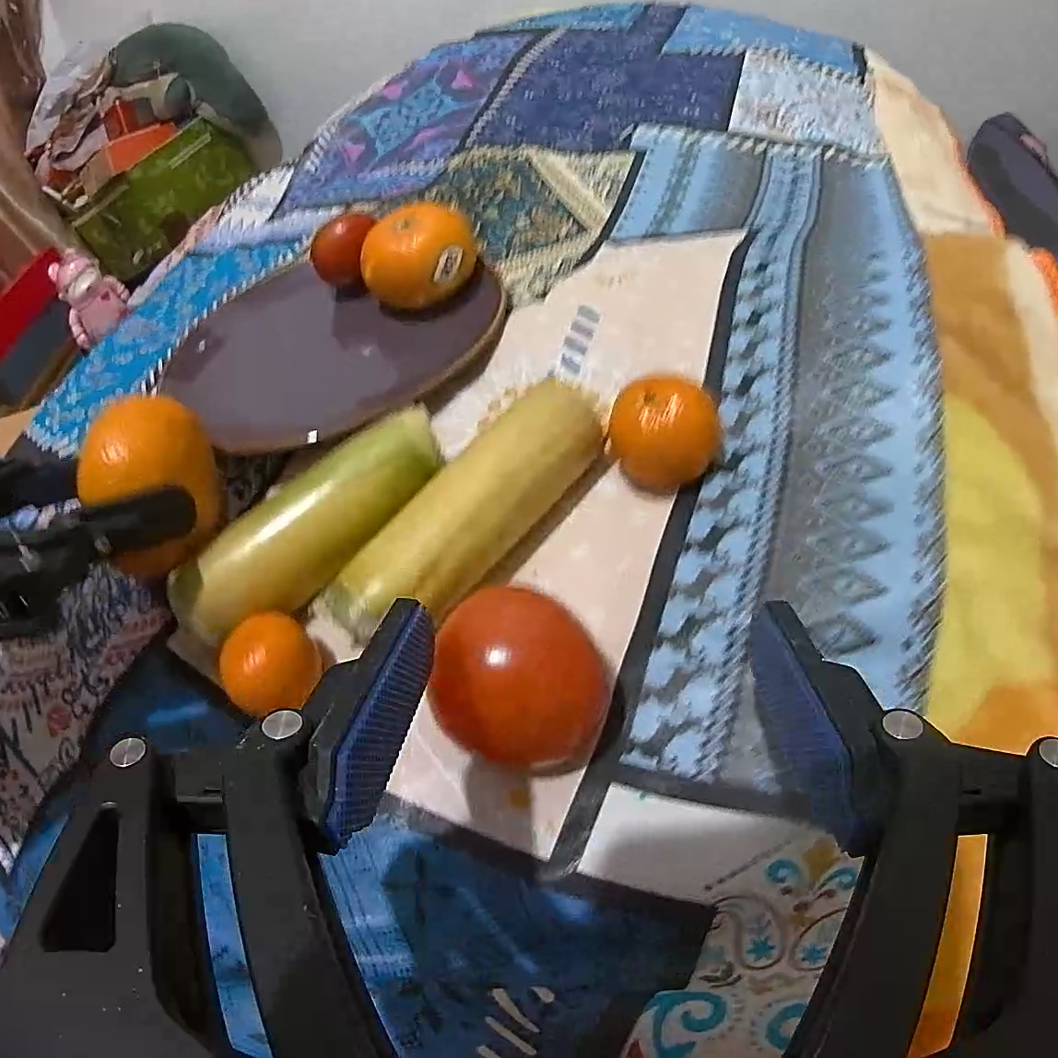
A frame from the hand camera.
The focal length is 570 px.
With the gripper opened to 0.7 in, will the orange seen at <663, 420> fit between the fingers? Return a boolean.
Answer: False
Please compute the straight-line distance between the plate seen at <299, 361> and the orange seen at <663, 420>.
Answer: 8.0 in
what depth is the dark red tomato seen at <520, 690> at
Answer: 4.8 in
